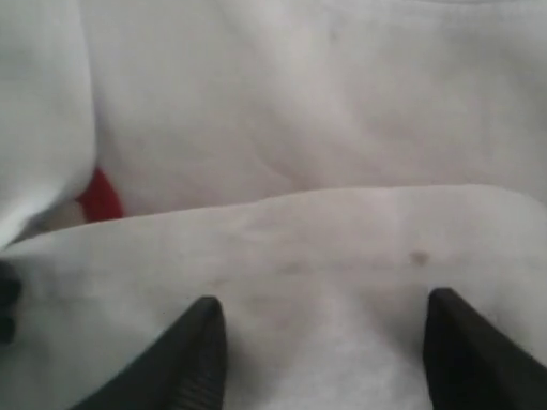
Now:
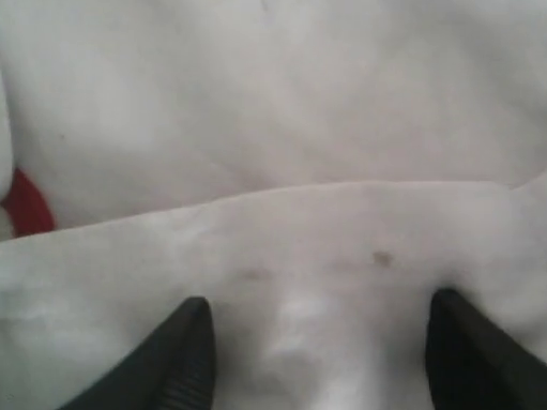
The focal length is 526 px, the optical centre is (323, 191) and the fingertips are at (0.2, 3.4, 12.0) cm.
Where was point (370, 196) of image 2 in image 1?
[409, 200]
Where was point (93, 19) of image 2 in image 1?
[174, 35]
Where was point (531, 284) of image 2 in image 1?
out of view
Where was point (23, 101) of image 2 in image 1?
[105, 103]
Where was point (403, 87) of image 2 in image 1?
[452, 109]
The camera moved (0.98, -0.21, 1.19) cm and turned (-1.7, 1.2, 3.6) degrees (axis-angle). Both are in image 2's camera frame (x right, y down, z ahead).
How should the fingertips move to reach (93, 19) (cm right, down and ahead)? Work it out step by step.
In image 1: (174, 35)
Lens distortion: small
With the camera's turn undone = (174, 35) rotated by (1.7, -1.2, -3.6) degrees = (150, 27)
Parallax in x = 150 − 93 = 57 px
Pixels from centre = 150 − 323 = -173 px
Depth = (focal length × move right − pixels from centre × move ahead) / parallax = (526 × 0.98 − (-173) × 1.19) / 57 = (515.48 − (-205.87)) / 57 = 721.35 / 57 = 12.7 cm
Right of the camera = (x − centre x) × depth / focal length = (93 − 323) × 12.7 / 526 = -5.6 cm
Down from the camera = (y − centre y) × depth / focal length = (19 − 191) × 12.7 / 526 = -4.2 cm
Offset = (right, down, depth) − fingertips = (-5.6, -4.2, 12.7) − (0.2, 3.4, 12.0) = (-5.8, -7.6, 0.7) cm
Is that point where the fingertips would close? no
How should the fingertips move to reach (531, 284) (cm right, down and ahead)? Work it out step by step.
In image 1: out of view, so can't triangulate
Depth ≈ 12.4 cm
Right of the camera = (x − centre x) × depth / focal length = (531 − 323) × 12.4 / 526 = 4.9 cm
Down from the camera = (y − centre y) × depth / focal length = (284 − 191) × 12.4 / 526 = 2.2 cm
Offset = (right, down, depth) − fingertips = (4.9, 2.2, 12.4) − (0.2, 3.4, 12.0) = (4.7, -1.2, 0.4) cm
Is that point where the fingertips would close? maybe
